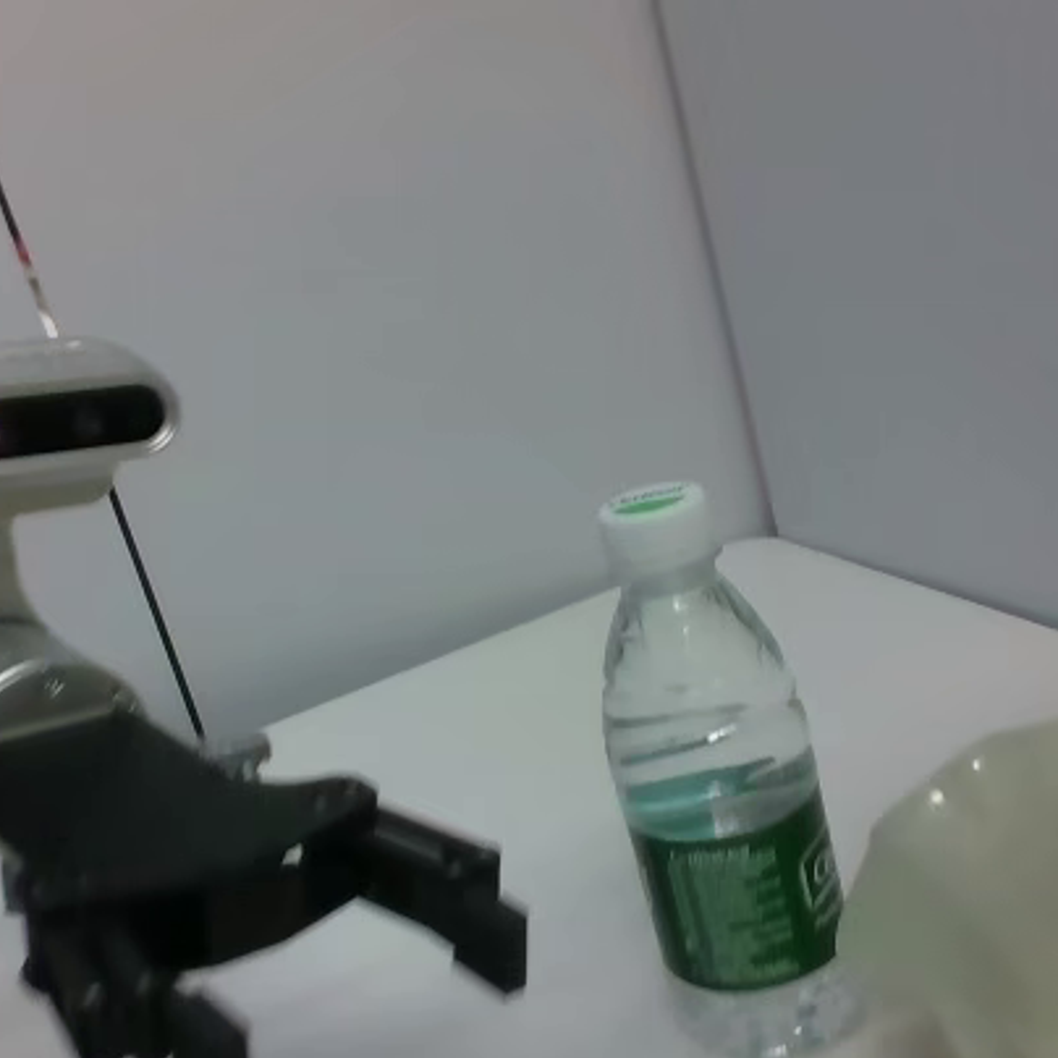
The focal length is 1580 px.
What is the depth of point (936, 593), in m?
0.79
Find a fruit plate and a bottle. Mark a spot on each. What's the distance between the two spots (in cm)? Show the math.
Fruit plate: at (972, 910), depth ≈ 48.7 cm
Bottle: at (703, 718), depth ≈ 45.5 cm
Difference across the image ≈ 10.6 cm
Depth difference = 48.7 − 45.5 = 3.2 cm
Distance = √(difference across the image² + depth difference²) = √(10.6² + 3.2²) = 11.1 cm
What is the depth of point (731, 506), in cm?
92.6
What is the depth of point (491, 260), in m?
0.85
